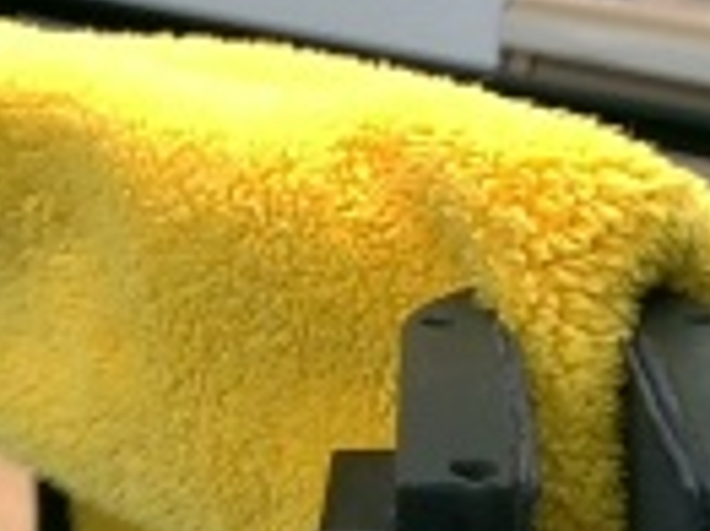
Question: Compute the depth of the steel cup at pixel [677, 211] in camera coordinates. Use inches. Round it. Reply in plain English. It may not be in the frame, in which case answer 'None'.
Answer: None

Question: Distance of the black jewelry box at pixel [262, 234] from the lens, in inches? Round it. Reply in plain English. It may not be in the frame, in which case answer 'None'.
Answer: None

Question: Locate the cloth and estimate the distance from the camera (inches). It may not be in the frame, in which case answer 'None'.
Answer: [203, 284], 6 inches

